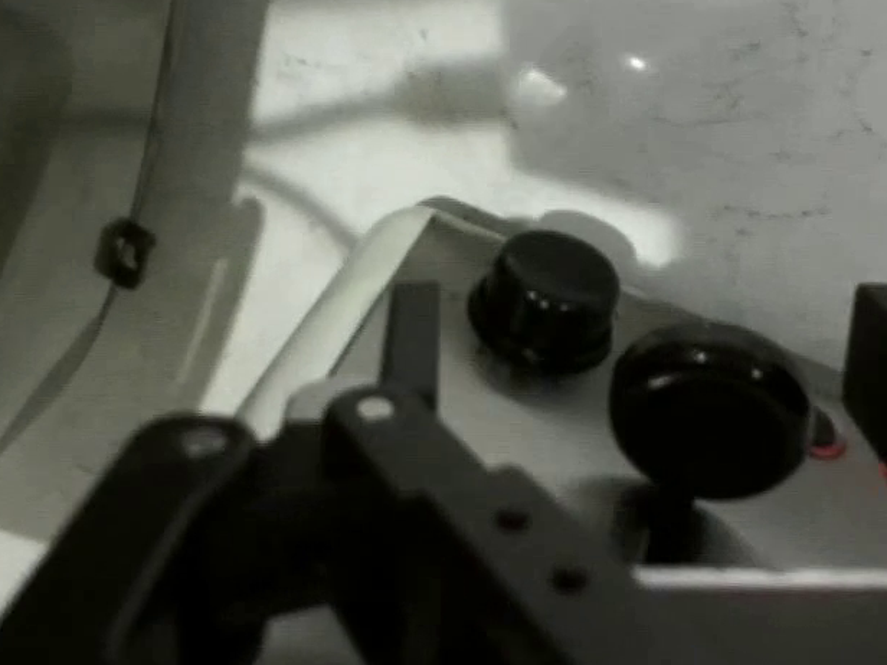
Prompt: Where along the depth axis is the small black dial, counting from the camera?
Response: Roughly 7.7 inches.

Prompt: Edge to edge, how wide is the small black dial?
Response: Roughly 1.0 inches.

